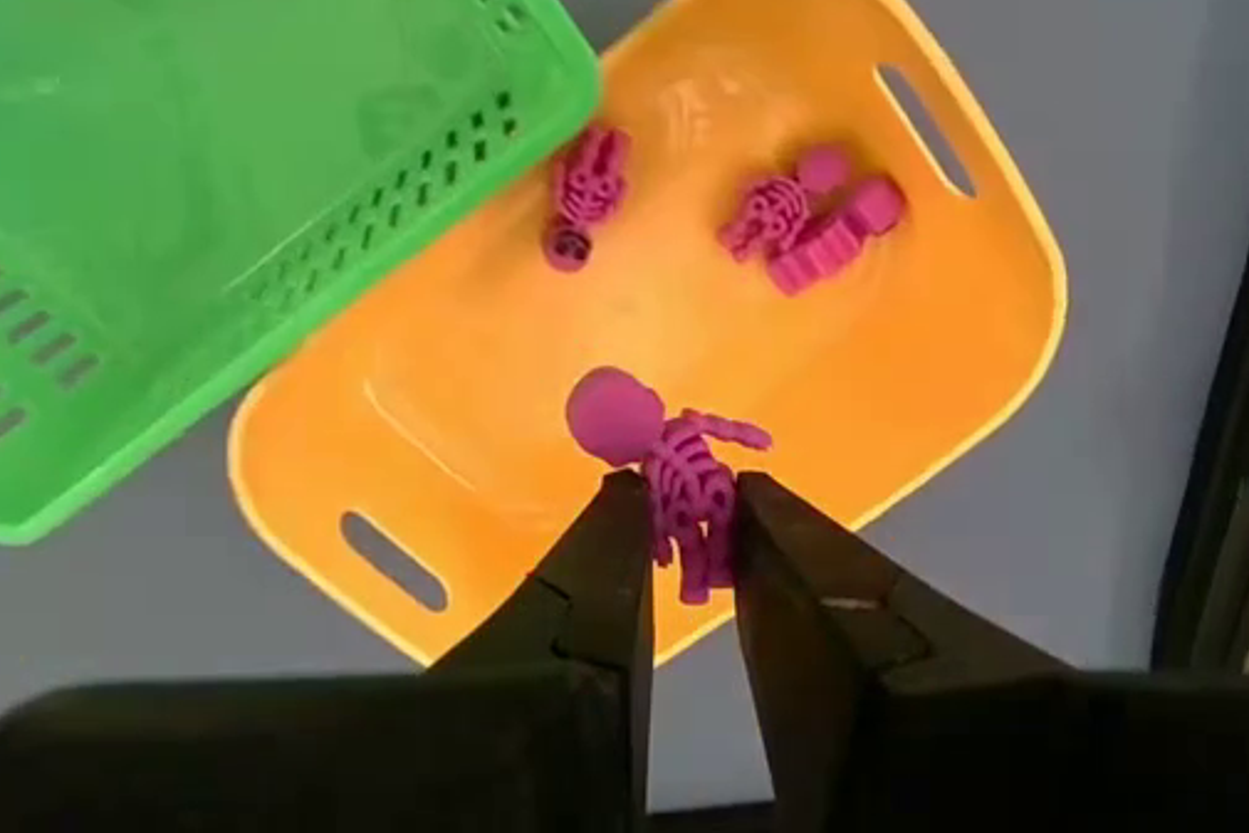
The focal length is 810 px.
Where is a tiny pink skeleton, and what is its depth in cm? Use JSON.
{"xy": [622, 433], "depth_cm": 10.8}
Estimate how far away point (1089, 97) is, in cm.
19.5
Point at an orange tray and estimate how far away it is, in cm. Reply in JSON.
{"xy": [401, 428], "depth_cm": 21.6}
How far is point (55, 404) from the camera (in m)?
0.183
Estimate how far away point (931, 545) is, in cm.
24.7
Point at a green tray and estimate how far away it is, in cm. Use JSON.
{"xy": [159, 132], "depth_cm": 18.3}
